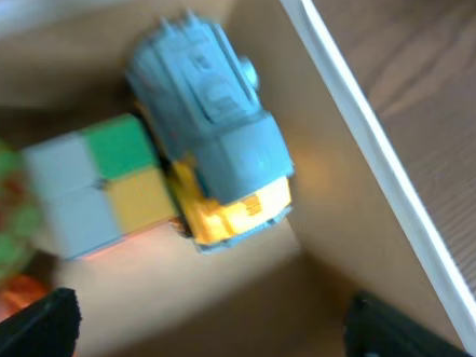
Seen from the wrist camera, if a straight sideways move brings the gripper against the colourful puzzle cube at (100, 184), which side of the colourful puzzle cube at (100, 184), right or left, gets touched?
right
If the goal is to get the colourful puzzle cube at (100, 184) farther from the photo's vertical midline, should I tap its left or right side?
right
